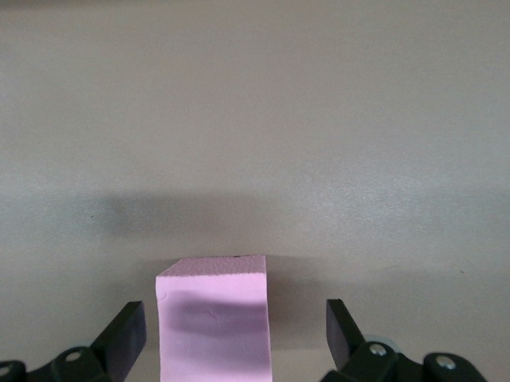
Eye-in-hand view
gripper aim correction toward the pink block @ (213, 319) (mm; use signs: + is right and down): -11, 5
